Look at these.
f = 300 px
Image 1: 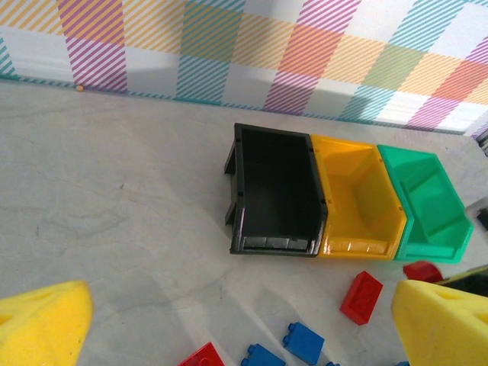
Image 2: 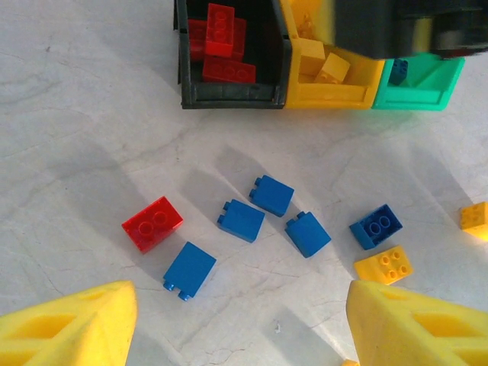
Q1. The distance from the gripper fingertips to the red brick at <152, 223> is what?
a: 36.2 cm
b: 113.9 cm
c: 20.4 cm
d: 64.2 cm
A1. c

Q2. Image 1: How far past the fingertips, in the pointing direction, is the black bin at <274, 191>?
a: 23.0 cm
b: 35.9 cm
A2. b

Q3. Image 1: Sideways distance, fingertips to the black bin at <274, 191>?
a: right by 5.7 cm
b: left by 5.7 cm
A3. a

